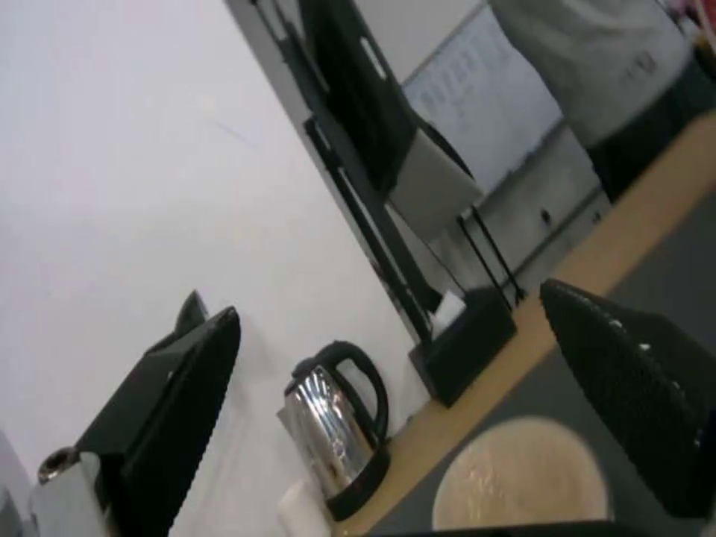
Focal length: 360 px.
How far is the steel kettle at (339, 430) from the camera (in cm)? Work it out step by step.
Physical size ~ 19.6 cm
Endpoints: (299, 451), (387, 406)
Apparent size = sqrt((387 - 299)**2 + (451 - 406)**2) = 99 px
Depth = focal length * physical size / apparent size = 360 * 19.6 / 99 = 71.3 cm
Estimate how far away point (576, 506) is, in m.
0.295
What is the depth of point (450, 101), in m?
2.734
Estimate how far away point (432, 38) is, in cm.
300.2
